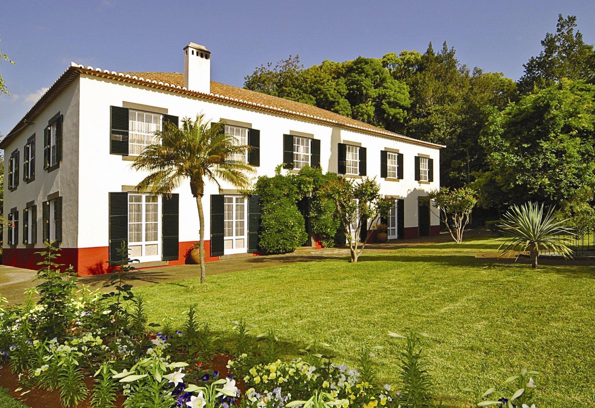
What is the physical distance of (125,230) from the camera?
13562 mm

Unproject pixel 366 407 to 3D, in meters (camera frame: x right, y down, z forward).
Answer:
(0.47, 1.40, 2.65)

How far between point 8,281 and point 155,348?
12757 millimetres

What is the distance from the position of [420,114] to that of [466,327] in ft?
111

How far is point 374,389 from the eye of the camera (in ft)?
9.64

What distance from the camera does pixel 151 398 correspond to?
2803 mm

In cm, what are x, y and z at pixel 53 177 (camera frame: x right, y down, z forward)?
(-935, -103, 1490)

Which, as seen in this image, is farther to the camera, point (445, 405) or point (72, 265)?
point (72, 265)

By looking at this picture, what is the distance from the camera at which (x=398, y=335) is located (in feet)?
9.92

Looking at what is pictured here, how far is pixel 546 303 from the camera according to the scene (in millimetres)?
6951

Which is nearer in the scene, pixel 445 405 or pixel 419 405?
pixel 419 405

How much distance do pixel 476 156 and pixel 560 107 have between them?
16357mm

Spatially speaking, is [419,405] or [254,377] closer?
[419,405]

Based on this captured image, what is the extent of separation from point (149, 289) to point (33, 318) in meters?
4.57

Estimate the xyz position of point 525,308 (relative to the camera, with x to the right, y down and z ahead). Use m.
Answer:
(3.90, 1.78, 6.71)

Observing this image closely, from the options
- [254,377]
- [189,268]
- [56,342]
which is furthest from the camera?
[189,268]

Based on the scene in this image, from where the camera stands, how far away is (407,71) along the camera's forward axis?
40.4 metres

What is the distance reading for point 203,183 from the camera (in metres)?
10.4

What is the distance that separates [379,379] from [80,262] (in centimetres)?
1170

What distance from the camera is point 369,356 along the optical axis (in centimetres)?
367

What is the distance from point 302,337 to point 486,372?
2332 mm

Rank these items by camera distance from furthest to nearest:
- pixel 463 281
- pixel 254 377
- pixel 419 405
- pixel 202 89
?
pixel 202 89 → pixel 463 281 → pixel 254 377 → pixel 419 405

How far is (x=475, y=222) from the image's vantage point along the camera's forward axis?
1382 inches
